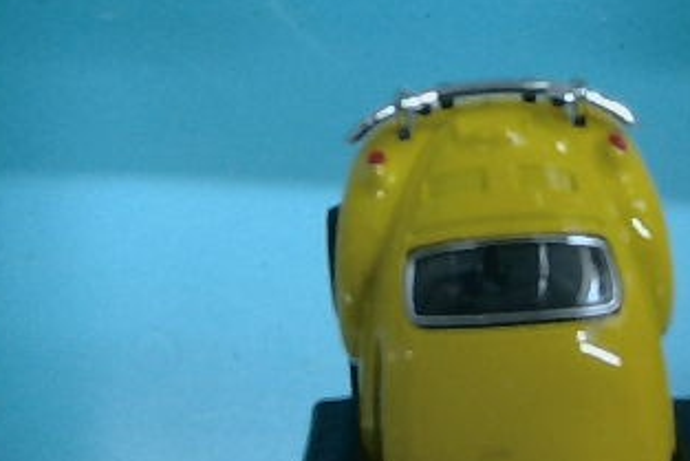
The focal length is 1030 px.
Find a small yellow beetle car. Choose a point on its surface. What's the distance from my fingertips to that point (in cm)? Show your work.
Where the fingertips would meet: at (509, 457), depth ~ 16.0 cm
Small yellow beetle car: at (505, 285), depth ~ 12.7 cm
Forward = object depth - fingertip depth = 12.7 - 16.0 = -3.3 cm
Right of the fingertips ~ -0.3 cm
Down from the fingertips ~ -3.3 cm
Distance = sqrt(forward**2 + right**2 + down**2) = sqrt((-3.3)**2 + (-0.3)**2 + (-3.3)**2) = 4.7 cm
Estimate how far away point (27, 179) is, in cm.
29.7
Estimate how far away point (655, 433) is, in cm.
12.9
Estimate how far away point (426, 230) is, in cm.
13.1
